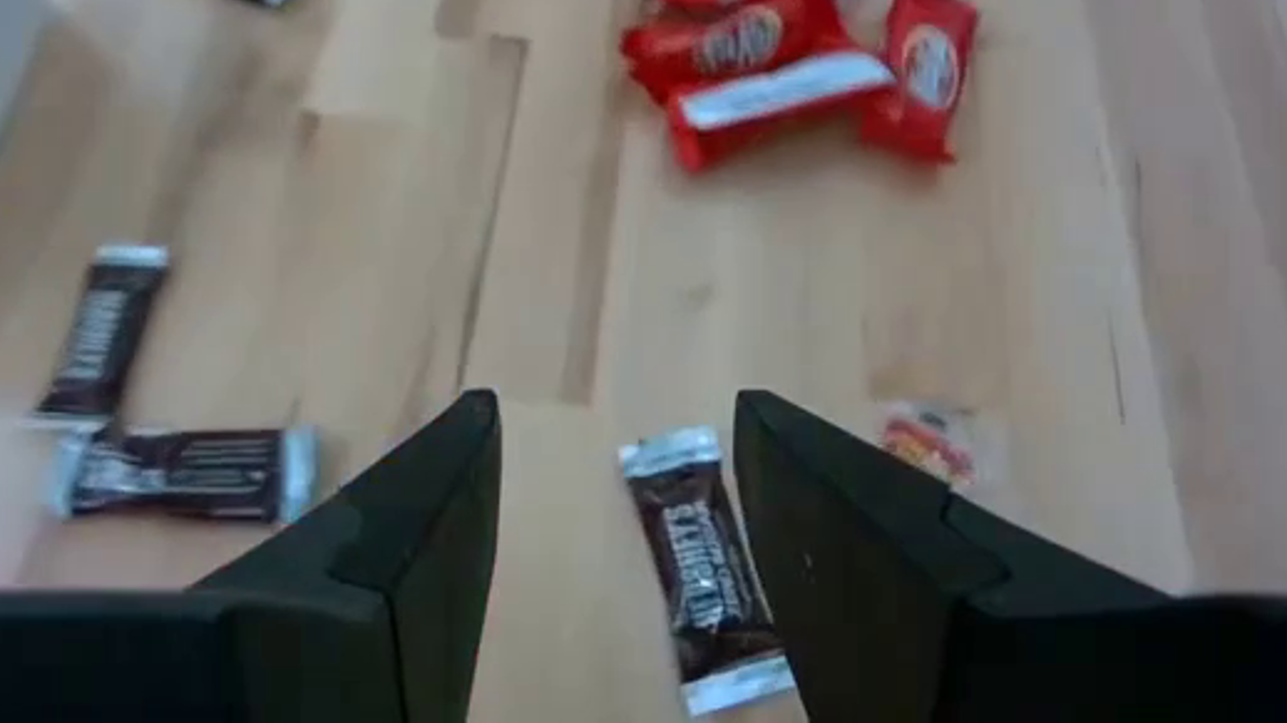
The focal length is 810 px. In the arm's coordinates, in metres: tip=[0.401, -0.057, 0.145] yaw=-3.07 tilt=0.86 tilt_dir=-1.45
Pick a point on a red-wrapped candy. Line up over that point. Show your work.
Red-wrapped candy: at (905, 122)
Going straight down, the gripper lands at: (612, 591)
Gap right in the image: about 0.111 m
Gap up in the image: about 0.153 m
Image right, in the arm's axes = (cos(yaw), sin(yaw)) = (cos(-3.07), sin(-3.07)) = (-0.997, -0.072)
Image up, in the arm's axes = (-sin(yaw), cos(yaw)) = (0.072, -0.997)
Move = gap right * image right + gap up * image up = 0.111 * (-0.997, -0.072) + 0.153 * (0.072, -0.997) = (-0.100, -0.161) m
Target = tip + move = (0.401, -0.057) + (-0.100, -0.161) = (0.301, -0.218) m
Length of the move = sqrt((-0.100)^2 + (-0.161)^2) = 0.190 m
Lined up before moving (within 0.02 m)? 0.190 >= 0.02, so no
